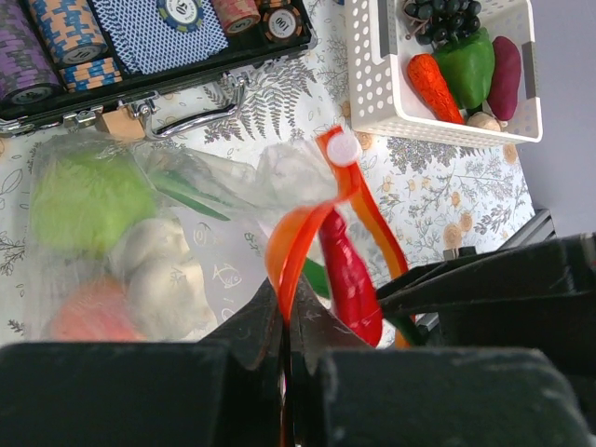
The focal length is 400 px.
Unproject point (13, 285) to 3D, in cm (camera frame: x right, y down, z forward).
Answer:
(-20.6, 4.5, 28.3)

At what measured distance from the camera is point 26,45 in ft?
0.853

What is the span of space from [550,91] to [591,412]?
2.116ft

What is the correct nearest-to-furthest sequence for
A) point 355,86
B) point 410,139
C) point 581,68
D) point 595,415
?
point 595,415, point 355,86, point 410,139, point 581,68

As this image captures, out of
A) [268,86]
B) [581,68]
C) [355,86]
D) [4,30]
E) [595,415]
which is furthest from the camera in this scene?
[581,68]

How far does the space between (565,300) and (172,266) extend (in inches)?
9.02

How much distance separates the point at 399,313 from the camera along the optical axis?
7.51 inches

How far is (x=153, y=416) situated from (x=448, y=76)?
0.586 metres

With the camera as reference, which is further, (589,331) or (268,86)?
(268,86)

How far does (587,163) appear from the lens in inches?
25.46

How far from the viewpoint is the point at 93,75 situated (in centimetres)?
28.1

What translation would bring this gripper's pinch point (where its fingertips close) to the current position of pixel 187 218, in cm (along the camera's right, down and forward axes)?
(-7.7, -2.4, 14.6)

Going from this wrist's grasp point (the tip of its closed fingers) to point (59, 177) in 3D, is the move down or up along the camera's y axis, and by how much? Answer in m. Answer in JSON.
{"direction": "up", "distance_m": 0.052}

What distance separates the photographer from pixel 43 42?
10.95 inches

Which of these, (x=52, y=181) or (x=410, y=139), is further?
(x=410, y=139)

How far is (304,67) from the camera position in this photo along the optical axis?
0.443 metres

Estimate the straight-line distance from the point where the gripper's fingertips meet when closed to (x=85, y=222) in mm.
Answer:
182

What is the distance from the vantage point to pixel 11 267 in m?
0.283

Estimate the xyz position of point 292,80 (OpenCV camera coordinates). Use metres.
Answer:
(-0.006, -0.154, 0.433)

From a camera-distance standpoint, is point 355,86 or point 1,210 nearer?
point 1,210

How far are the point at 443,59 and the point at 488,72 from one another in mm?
63

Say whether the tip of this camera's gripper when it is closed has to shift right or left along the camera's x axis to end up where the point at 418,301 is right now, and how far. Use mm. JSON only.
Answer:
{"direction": "right", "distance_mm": 61}

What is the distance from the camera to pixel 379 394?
0.103 ft

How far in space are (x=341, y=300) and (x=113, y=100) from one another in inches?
9.73

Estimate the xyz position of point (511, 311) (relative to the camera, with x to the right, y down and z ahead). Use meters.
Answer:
(0.095, 0.039, 0.177)

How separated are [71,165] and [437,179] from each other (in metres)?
0.451

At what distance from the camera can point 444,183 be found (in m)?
0.565
